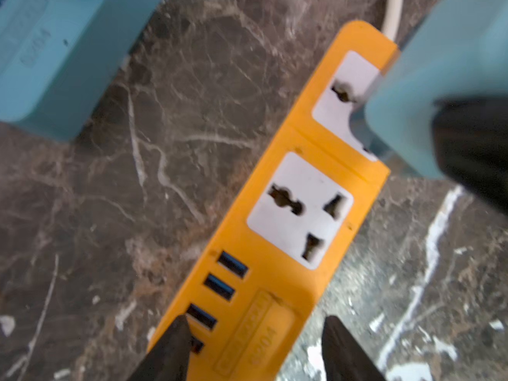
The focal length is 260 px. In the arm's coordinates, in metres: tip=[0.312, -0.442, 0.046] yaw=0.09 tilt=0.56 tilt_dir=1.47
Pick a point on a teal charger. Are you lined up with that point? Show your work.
Teal charger: pixel (23, 40)
Where the gripper would land: (255, 320)
Error right in the image ≈ -0.089 m
Error up in the image ≈ 0.100 m
Image right, in the arm's axes = (cos(yaw), sin(yaw)) = (cos(0.09), sin(0.09)) = (0.996, 0.090)
Image up, in the arm's axes = (-sin(yaw), cos(yaw)) = (-0.090, 0.996)
Move = error right × image right + error up × image up = -0.089 × (0.996, 0.090) + 0.100 × (-0.090, 0.996) = (-0.098, 0.092) m
New position = tip + move = (0.312, -0.442) + (-0.098, 0.092) = (0.214, -0.350) m
Length of the move = √((-0.098)² + 0.092²) = 0.134 m
Lined up (within 0.02 m)? 0.134 ≥ 0.02, so no
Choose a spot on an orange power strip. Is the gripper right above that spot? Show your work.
Orange power strip: pixel (253, 287)
Where the gripper would land: (255, 320)
Error right in the image ≈ -0.001 m
Error up in the image ≈ 0.012 m
Image right, in the arm's axes = (cos(yaw), sin(yaw)) = (cos(0.09), sin(0.09)) = (0.996, 0.090)
Image up, in the arm's axes = (-sin(yaw), cos(yaw)) = (-0.090, 0.996)
Move = error right × image right + error up × image up = -0.001 × (0.996, 0.090) + 0.012 × (-0.090, 0.996) = (-0.002, 0.012) m
New position = tip + move = (0.312, -0.442) + (-0.002, 0.012) = (0.310, -0.430) m
Length of the move = √((-0.002)² + 0.012²) = 0.012 m
Lined up (within 0.02 m)? 0.012 < 0.02, so yes
